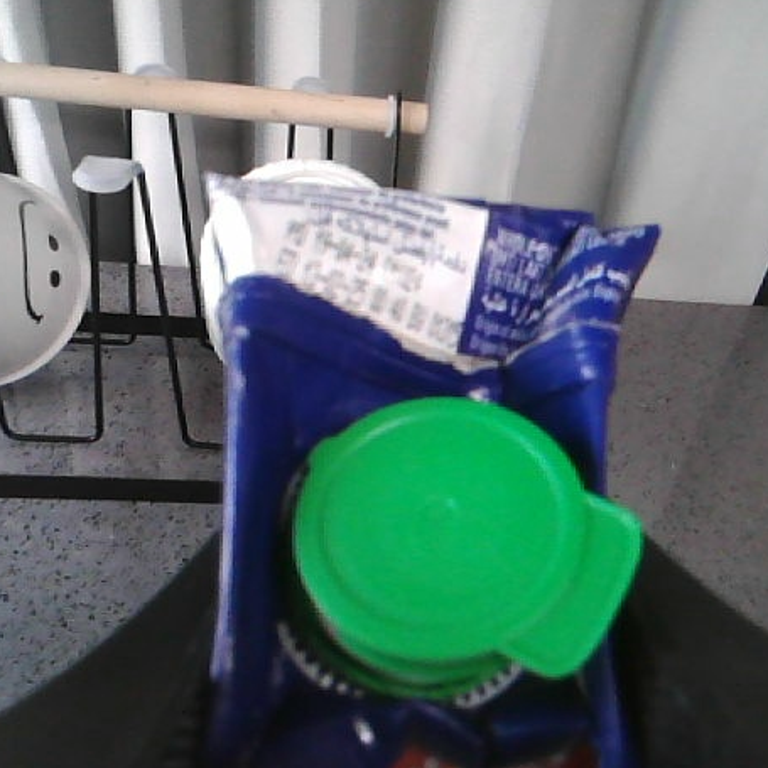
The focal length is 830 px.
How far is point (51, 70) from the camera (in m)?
0.327
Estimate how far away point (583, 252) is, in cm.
9.2
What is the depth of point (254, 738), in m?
0.082
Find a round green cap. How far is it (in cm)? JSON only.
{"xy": [456, 551], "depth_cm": 7.7}
